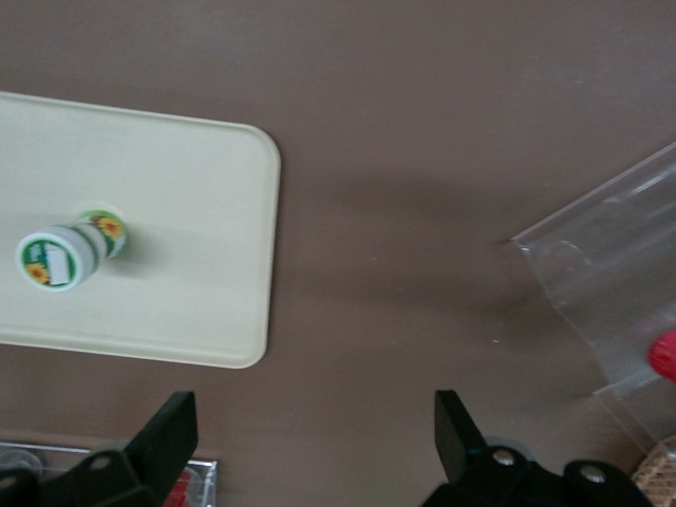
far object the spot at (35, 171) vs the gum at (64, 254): the spot at (35, 171)
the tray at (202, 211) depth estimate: 409 mm
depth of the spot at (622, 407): 501 mm
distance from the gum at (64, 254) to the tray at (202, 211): 123 mm
